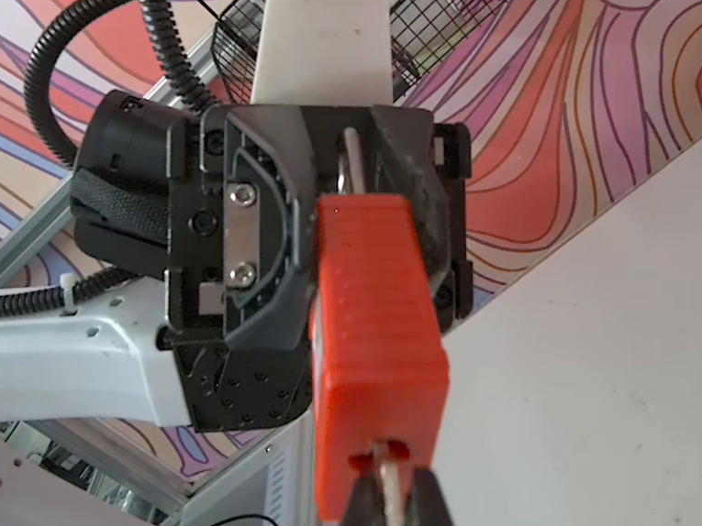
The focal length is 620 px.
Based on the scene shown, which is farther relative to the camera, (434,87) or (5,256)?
(5,256)

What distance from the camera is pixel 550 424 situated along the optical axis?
0.526 metres

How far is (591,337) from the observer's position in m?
0.543

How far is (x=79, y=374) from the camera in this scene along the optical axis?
0.315 metres

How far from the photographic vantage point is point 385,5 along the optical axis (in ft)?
0.625

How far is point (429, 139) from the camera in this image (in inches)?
6.70

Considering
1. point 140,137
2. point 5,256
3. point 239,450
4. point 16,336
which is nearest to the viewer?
point 140,137

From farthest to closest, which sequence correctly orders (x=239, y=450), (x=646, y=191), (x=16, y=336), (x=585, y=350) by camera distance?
1. (x=239, y=450)
2. (x=646, y=191)
3. (x=585, y=350)
4. (x=16, y=336)

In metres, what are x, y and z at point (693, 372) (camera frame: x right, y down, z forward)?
(0.253, 0.073, 0.458)

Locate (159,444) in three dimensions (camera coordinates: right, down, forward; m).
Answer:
(-0.243, 0.210, 0.859)

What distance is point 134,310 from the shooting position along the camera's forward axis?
31.4 centimetres

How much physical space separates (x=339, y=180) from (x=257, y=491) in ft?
2.270

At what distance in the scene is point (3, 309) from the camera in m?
0.325

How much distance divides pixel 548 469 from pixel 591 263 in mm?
189

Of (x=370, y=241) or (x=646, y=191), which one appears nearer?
(x=370, y=241)

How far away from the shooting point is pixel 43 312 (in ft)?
1.075

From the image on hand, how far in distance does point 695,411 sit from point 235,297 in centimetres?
39.0

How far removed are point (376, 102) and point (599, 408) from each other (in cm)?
38.6

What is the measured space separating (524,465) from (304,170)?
44.6cm

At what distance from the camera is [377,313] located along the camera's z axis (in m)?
0.106

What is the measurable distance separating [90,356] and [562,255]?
1.533ft

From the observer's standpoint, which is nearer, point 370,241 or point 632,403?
point 370,241

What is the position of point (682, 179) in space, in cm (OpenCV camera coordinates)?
(31.6, -7.6, 56.4)
